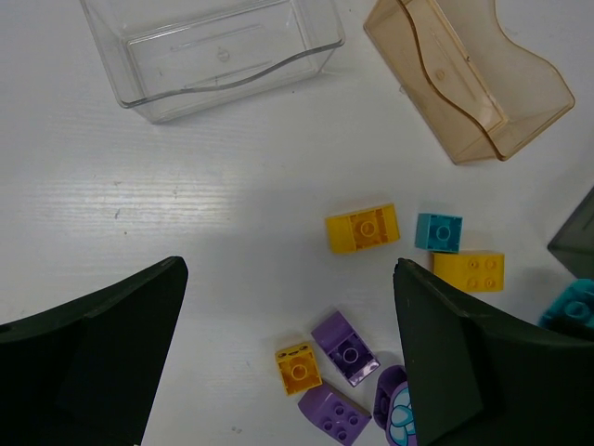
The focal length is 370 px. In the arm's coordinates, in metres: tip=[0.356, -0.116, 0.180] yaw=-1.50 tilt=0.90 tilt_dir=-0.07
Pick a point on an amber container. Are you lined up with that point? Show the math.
Amber container: pixel (464, 79)
Spot straight below the gripper: (257, 245)
Error right in the image: about 0.188 m
Error up in the image: about 0.153 m
Image right, in the arm's axes = (cos(yaw), sin(yaw)) = (cos(-1.50), sin(-1.50)) = (0.071, -0.997)
Image up, in the arm's axes = (-sin(yaw), cos(yaw)) = (0.997, 0.071)
Move = error right * image right + error up * image up = 0.188 * (0.071, -0.997) + 0.153 * (0.997, 0.071) = (0.166, -0.177) m
Goal = tip + move = (0.356, -0.116) + (0.166, -0.177) = (0.522, -0.293) m
Distance to move = sqrt(0.166^2 + (-0.177)^2) = 0.243 m
Lined up (within 0.02 m)? 0.243 >= 0.02, so no
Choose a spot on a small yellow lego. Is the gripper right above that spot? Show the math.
Small yellow lego: pixel (299, 367)
Spot straight below the gripper: (257, 245)
Error right in the image: about 0.035 m
Error up in the image: about -0.102 m
Image right, in the arm's axes = (cos(yaw), sin(yaw)) = (cos(-1.50), sin(-1.50)) = (0.071, -0.997)
Image up, in the arm's axes = (-sin(yaw), cos(yaw)) = (0.997, 0.071)
Move = error right * image right + error up * image up = 0.035 * (0.071, -0.997) + (-0.102) * (0.997, 0.071) = (-0.099, -0.042) m
Goal = tip + move = (0.356, -0.116) + (-0.099, -0.042) = (0.257, -0.158) m
Distance to move = sqrt((-0.099)^2 + (-0.042)^2) = 0.108 m
Lined up (within 0.02 m)? 0.108 >= 0.02, so no
